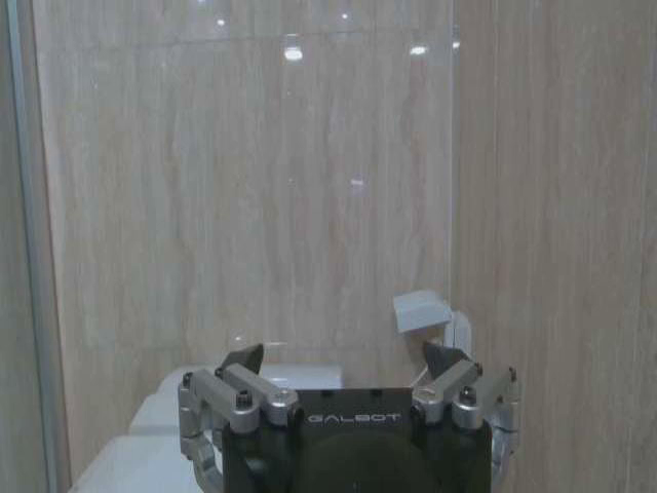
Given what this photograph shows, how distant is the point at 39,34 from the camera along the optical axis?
0.851 m

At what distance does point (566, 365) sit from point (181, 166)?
84.0 centimetres

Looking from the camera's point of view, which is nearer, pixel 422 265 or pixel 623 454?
pixel 623 454

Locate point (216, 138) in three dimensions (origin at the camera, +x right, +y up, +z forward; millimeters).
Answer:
(-288, 211, 833)

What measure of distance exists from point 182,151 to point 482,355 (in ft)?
2.532

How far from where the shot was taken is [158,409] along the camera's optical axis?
2.069ft

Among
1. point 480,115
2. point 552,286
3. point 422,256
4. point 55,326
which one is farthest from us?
point 55,326

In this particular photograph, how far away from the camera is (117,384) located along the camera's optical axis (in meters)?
0.889

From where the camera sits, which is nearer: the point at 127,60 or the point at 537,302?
the point at 537,302

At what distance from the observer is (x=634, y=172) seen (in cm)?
29.0

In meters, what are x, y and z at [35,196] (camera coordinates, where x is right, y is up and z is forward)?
(-0.760, 0.104, 0.852)

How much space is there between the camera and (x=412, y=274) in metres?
0.806

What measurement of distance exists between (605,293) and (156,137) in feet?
3.019

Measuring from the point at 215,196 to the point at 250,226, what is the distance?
0.108 m

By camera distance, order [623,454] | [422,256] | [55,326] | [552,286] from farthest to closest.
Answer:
[55,326] > [422,256] > [552,286] > [623,454]

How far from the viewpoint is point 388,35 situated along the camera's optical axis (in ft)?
2.589

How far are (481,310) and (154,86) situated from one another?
2.821 ft

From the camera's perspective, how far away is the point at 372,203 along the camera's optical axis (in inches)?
31.78

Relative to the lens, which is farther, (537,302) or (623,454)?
(537,302)

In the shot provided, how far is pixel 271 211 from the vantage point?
0.831 metres

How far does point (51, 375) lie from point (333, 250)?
79.9 centimetres

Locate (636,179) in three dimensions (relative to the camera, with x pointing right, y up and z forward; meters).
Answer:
(0.264, 0.046, 0.287)

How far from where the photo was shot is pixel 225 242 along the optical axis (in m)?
0.846
